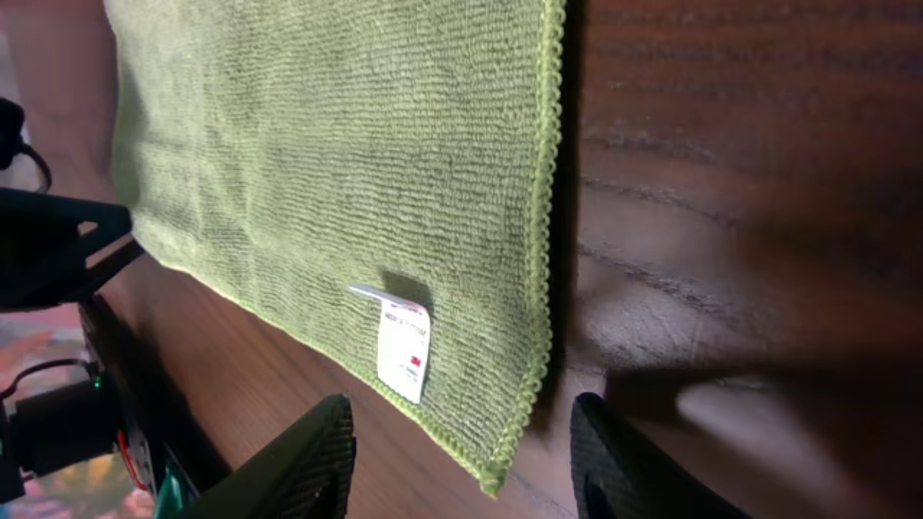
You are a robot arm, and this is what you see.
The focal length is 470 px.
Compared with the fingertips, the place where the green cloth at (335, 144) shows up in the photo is higher.
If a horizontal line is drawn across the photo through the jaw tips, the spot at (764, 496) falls below it.
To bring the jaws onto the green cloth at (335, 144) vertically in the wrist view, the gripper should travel 43 millimetres up.
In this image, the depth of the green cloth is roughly 144 millimetres.
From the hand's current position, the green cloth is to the left.
